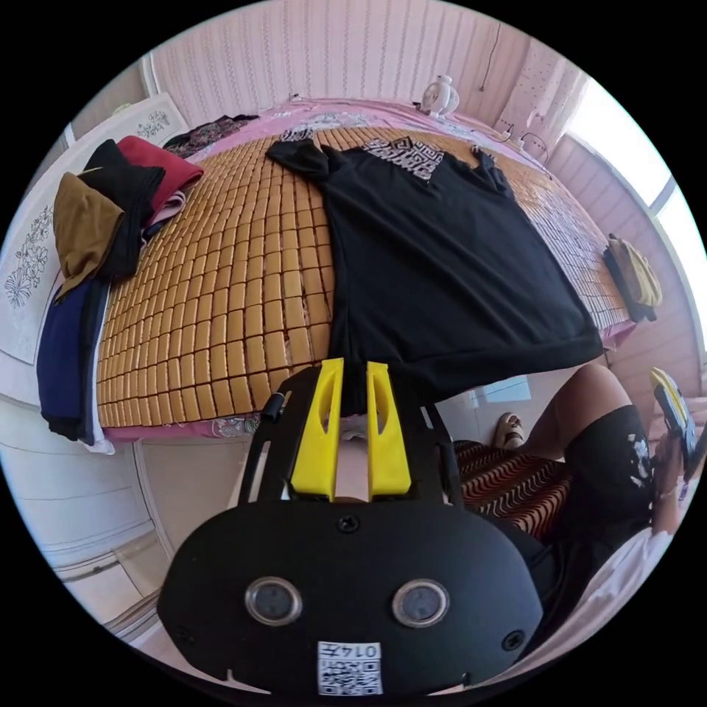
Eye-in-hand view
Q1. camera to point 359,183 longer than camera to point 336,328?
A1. yes

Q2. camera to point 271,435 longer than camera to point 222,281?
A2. no

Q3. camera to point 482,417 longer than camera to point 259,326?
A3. yes

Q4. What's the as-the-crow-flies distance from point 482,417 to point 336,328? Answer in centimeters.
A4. 86.3 centimeters

